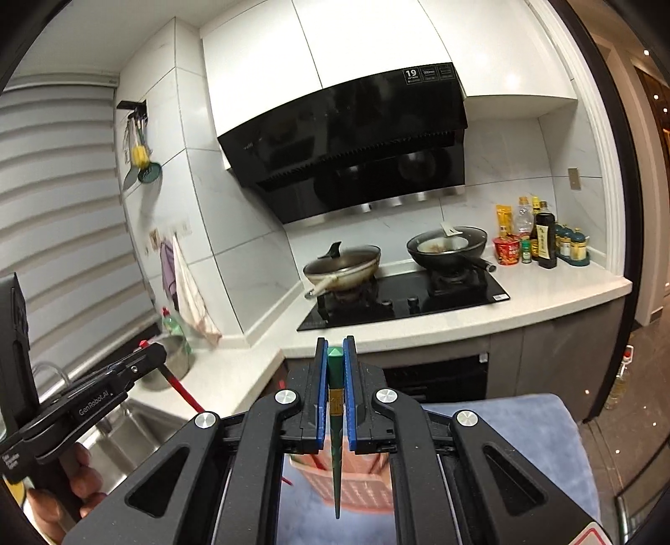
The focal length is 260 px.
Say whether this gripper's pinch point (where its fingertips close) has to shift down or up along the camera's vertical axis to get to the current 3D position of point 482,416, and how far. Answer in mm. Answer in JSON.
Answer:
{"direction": "down", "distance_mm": 233}

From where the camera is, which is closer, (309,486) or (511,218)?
(309,486)

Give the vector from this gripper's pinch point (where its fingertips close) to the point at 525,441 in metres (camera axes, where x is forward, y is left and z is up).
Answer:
(0.173, -0.335, -0.247)

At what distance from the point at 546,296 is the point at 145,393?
142.4 centimetres

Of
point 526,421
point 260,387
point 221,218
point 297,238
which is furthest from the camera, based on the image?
point 297,238

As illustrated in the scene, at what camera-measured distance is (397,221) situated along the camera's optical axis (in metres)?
1.179

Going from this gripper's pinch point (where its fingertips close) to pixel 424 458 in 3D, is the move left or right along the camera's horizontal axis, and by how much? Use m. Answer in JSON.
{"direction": "right", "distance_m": 0.019}

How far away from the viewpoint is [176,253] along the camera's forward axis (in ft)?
2.667

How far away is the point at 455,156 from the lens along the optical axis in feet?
2.868

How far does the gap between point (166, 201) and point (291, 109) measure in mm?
555

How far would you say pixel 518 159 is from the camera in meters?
0.919

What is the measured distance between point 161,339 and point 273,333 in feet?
1.592

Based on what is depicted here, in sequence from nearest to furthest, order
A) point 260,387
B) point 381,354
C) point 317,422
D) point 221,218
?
point 317,422 → point 260,387 → point 381,354 → point 221,218

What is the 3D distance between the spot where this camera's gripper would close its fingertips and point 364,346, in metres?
0.657

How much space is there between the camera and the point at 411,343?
722 mm

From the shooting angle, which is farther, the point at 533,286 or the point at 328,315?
the point at 328,315

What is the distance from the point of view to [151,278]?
0.932 metres

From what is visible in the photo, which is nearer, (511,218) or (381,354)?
(381,354)

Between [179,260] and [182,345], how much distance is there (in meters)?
0.307

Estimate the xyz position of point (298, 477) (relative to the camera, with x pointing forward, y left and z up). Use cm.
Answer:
(39.8, 7.5, -38.0)

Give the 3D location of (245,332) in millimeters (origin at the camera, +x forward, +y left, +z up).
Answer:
(894, 333, -184)

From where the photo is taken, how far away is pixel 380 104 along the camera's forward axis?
27.18 inches

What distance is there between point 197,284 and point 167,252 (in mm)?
178

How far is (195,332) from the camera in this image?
0.947 metres

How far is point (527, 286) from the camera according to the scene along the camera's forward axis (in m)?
0.732

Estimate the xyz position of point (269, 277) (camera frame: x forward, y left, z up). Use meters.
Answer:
(1.124, 0.295, 0.020)

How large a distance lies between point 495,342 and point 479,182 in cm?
75.6
